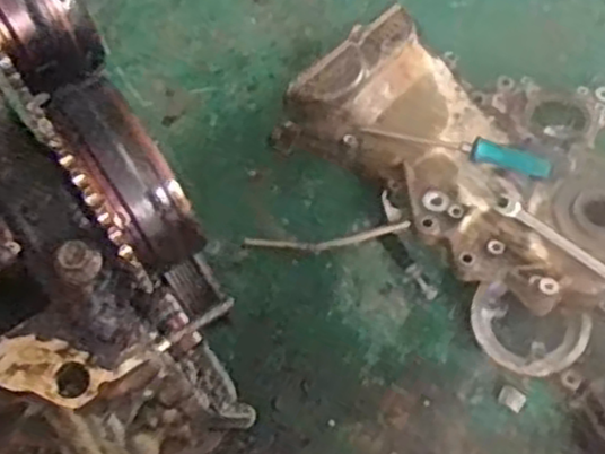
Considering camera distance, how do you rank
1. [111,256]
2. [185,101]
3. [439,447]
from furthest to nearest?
[185,101], [439,447], [111,256]

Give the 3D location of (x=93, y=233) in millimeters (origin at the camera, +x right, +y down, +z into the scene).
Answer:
(-75, 2, 307)

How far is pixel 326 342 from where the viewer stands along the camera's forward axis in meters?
0.854

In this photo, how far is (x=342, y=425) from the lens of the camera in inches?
32.28

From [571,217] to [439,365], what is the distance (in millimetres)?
203

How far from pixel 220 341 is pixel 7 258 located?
1.767ft

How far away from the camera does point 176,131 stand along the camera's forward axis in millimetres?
979

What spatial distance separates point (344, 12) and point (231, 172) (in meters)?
0.253

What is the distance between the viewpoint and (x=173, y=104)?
994 millimetres

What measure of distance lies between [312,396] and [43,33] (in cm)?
56.2

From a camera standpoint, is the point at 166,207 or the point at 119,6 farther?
the point at 119,6

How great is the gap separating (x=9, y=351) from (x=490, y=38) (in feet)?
2.676

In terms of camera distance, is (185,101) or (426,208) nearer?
(426,208)

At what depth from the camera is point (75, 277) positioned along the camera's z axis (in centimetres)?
30.5

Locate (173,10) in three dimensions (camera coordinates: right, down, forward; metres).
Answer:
(-0.160, -0.269, 1.050)

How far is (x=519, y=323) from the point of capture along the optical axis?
830mm

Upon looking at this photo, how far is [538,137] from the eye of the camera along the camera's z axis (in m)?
0.915

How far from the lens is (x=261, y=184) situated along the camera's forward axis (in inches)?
36.80

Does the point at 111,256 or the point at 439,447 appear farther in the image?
the point at 439,447

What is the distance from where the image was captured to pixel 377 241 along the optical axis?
0.896 m

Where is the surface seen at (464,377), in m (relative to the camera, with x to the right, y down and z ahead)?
(0.164, 0.153, 0.825)

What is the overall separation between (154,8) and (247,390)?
0.504 metres

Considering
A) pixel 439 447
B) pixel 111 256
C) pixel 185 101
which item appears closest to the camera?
pixel 111 256
